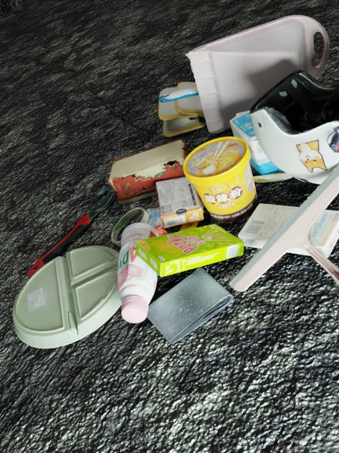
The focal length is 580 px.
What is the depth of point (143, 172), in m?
1.139
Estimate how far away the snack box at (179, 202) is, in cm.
107.7
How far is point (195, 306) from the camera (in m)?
0.881
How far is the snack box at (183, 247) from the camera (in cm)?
93.1
